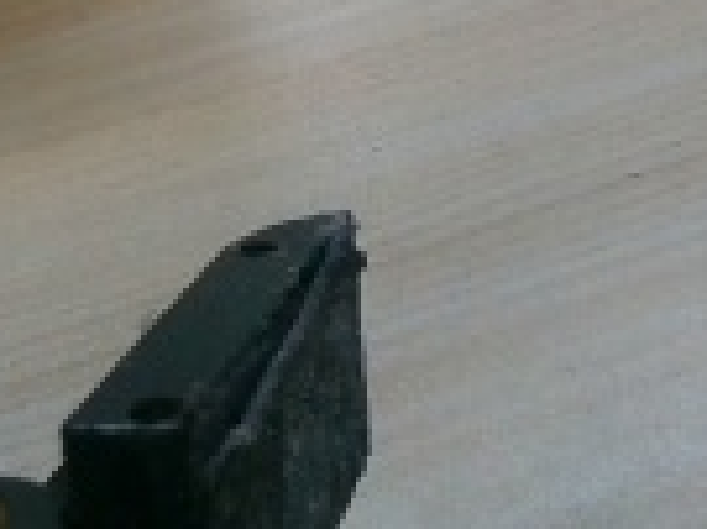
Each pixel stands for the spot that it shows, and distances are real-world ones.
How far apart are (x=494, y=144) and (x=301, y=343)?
0.085 m

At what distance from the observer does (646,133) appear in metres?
0.163

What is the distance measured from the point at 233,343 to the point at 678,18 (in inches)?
4.75

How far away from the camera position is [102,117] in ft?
0.572

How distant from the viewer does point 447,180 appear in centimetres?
16.2

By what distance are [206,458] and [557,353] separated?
0.264 feet

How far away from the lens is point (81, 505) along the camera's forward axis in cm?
7.2

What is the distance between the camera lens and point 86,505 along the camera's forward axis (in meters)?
0.072

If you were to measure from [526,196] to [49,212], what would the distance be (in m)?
0.064

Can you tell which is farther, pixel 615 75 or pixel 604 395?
pixel 615 75

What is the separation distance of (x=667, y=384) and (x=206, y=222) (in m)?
0.066

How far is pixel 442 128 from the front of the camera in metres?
0.167

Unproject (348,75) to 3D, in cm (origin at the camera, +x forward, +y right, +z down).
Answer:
(17.4, 0.0, -2.8)

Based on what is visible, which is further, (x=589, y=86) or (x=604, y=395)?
(x=589, y=86)

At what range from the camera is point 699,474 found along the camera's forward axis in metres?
0.134

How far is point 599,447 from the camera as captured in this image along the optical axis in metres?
0.137

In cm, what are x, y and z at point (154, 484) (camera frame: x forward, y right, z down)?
(7.1, -1.1, 1.3)

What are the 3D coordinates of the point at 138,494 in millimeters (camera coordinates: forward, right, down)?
(71, -12, 13)

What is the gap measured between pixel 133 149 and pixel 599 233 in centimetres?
6.7

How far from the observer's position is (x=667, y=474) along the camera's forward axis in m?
0.134
